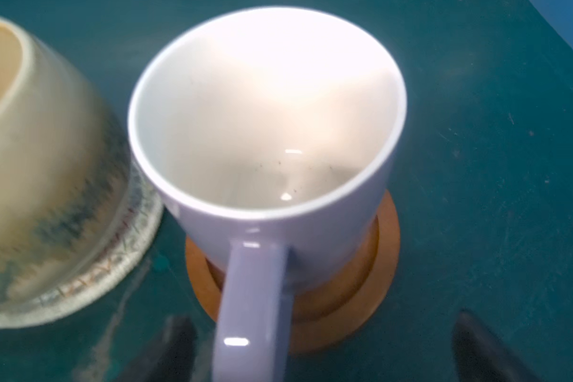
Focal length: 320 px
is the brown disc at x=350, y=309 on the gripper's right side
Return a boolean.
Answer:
true
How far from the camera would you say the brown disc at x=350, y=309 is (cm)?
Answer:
14.7 cm
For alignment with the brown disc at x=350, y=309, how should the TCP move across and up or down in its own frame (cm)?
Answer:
right by 1.7 cm, down by 4.0 cm
